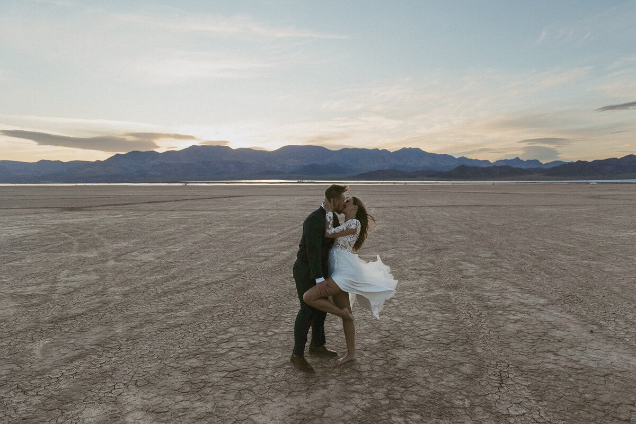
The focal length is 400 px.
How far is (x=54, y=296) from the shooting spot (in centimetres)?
669

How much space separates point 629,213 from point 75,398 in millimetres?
23351

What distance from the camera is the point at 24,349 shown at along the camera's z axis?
4.66 meters

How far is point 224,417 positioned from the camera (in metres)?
3.30

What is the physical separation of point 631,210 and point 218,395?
24.6m

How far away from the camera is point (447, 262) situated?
9.06 m

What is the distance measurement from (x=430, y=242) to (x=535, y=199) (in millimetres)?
25250

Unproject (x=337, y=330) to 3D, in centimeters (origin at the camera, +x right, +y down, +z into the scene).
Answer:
(26, 158, 533)

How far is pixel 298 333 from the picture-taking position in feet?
13.7

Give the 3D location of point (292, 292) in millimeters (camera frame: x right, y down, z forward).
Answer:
(-440, 1374, 6859)

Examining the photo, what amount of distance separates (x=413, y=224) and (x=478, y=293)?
894 cm

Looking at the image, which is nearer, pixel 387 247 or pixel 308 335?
pixel 308 335

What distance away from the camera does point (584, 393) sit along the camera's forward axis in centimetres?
365

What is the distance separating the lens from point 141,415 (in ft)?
11.0

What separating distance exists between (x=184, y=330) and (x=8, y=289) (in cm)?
423

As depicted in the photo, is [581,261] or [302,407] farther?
[581,261]

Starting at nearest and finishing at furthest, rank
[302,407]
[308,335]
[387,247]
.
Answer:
[302,407] → [308,335] → [387,247]

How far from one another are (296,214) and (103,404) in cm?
1639

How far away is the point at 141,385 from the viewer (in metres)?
3.85

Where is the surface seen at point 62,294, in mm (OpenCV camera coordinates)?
(-4300, 1398, 6754)

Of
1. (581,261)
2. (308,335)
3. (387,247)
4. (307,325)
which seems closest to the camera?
(307,325)

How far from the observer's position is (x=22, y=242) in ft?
39.3

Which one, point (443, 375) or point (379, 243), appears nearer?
point (443, 375)
